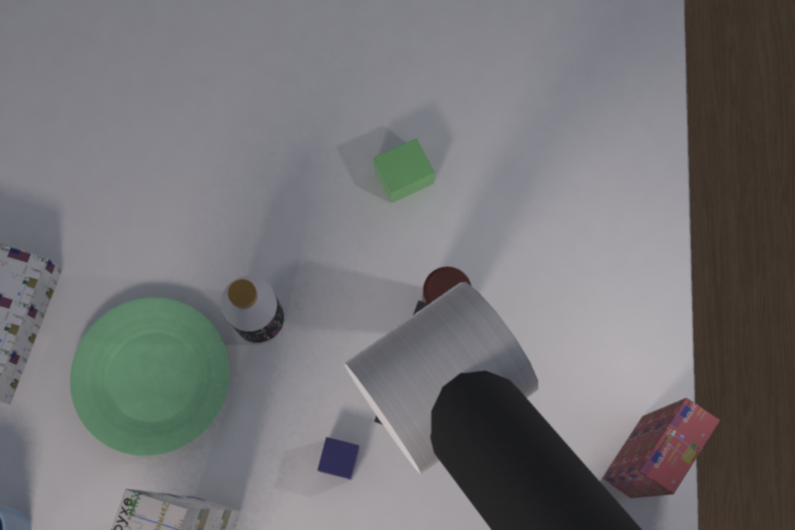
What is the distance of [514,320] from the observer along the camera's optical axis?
1.218 m

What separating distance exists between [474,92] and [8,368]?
0.653 meters

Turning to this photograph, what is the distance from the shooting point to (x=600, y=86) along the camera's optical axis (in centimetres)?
129.3

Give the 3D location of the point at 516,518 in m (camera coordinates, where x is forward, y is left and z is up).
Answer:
(0.701, -0.082, -0.176)

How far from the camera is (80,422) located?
1.188 meters

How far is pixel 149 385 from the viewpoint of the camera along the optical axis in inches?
47.02

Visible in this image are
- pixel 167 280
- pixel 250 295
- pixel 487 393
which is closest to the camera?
pixel 487 393

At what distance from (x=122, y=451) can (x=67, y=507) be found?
9.2 centimetres

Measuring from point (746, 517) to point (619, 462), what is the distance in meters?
1.065

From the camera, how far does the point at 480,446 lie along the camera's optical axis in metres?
0.736

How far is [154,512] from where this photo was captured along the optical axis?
2.833 feet

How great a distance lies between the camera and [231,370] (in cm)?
120.3

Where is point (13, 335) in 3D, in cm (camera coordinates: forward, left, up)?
(115.1, 43.6, -8.0)

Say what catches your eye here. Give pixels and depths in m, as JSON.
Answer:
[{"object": "box", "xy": [661, 450], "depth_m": 0.996}, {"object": "cube", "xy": [339, 458], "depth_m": 1.140}]

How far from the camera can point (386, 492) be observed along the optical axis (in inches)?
46.02

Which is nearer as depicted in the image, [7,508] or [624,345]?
[7,508]

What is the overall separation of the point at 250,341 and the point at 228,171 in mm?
222
